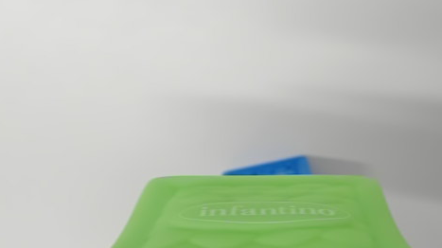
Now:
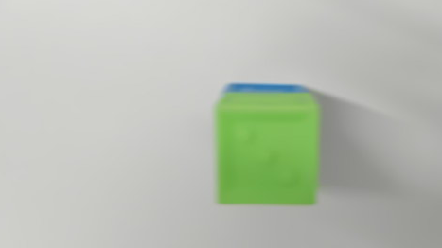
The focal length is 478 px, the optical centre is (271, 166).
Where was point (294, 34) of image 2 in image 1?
[284, 104]
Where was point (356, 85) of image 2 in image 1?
[369, 143]
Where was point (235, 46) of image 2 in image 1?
[221, 133]
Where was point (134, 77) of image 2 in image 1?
[119, 191]
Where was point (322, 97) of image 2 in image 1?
[332, 164]
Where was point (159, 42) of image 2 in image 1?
[136, 148]
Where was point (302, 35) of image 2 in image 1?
[293, 103]
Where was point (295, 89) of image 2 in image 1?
[299, 171]
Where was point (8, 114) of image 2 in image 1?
out of view
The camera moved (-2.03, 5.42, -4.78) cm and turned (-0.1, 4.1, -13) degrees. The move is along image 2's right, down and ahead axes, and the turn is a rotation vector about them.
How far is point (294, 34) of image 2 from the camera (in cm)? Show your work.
Same point in image 1: (284, 104)
Lens distortion: small
Corrected for the turn = (284, 104) rotated by (0.1, -4.1, 13) degrees = (264, 104)
Disparity in y = 104 - 34 = 70 px
Pixels from centre = 104 - 166 = -62 px
Depth = (focal length × move down - pixels from centre × move ahead) / disparity = (478 × 5.42 - (-62) × (-4.78)) / 70 = (2590.76 - 296.36) / 70 = 2294.4 / 70 = 32.8 cm
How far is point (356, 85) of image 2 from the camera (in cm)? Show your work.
Same point in image 1: (369, 143)
Lens distortion: small
Corrected for the turn = (369, 143) rotated by (0.1, -4.1, 13) degrees = (337, 161)
Disparity in y = 161 - 85 = 76 px
Pixels from centre = 161 - 166 = -5 px
Depth = (focal length × move down - pixels from centre × move ahead) / disparity = (478 × 5.42 - (-5) × (-4.78)) / 76 = (2590.76 - 23.9) / 76 = 2566.86 / 76 = 33.8 cm
